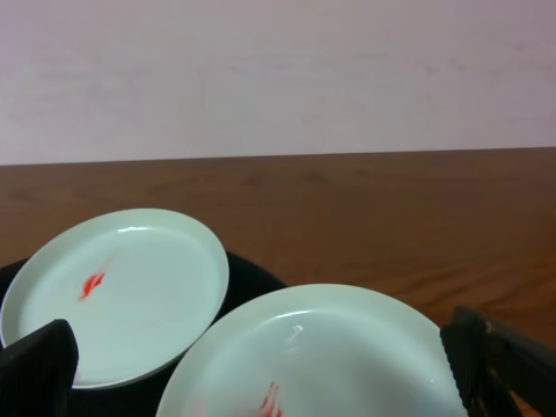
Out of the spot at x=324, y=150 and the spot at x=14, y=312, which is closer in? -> the spot at x=14, y=312
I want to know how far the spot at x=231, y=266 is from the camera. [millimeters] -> 355mm
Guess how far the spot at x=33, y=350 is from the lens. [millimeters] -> 75mm
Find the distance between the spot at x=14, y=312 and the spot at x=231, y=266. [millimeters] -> 182mm
